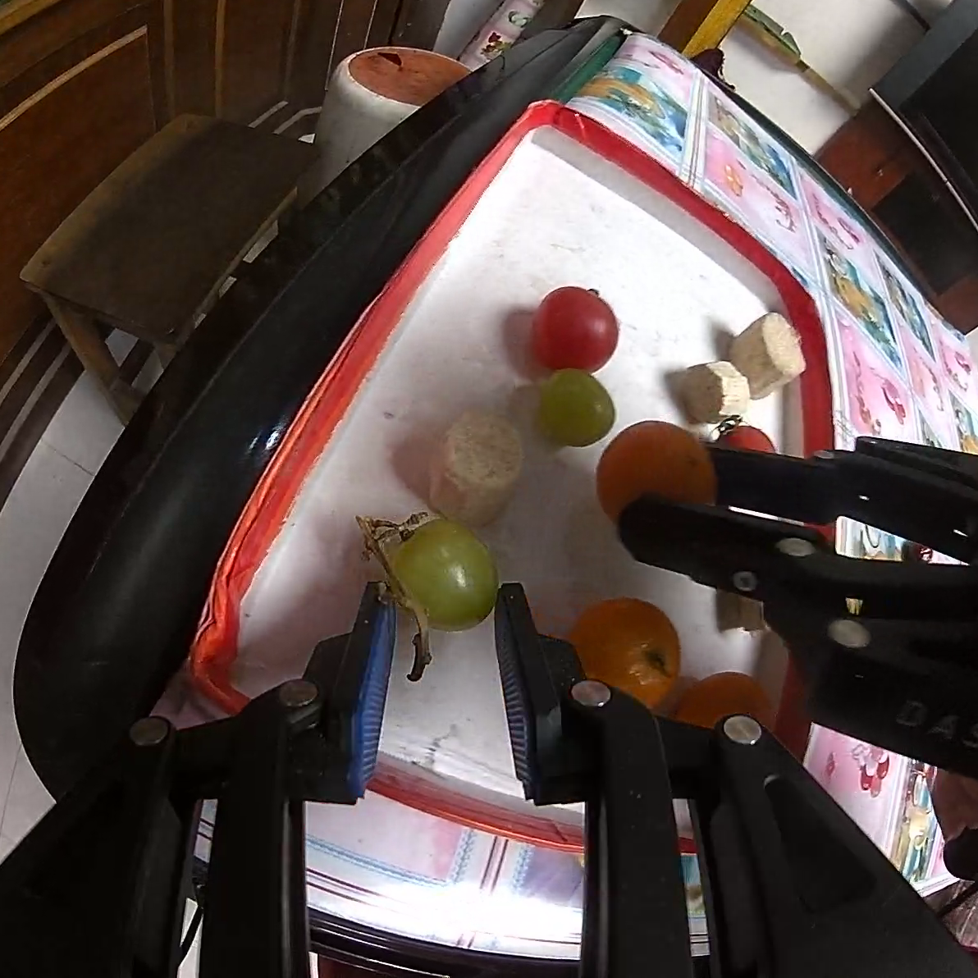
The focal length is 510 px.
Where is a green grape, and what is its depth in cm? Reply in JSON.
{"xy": [574, 413], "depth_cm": 15.6}
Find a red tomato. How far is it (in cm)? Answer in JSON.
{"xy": [574, 327], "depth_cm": 16.0}
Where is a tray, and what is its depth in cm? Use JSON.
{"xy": [565, 205], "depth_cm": 21.9}
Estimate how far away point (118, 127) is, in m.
0.564
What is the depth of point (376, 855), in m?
0.105
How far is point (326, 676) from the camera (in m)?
0.086
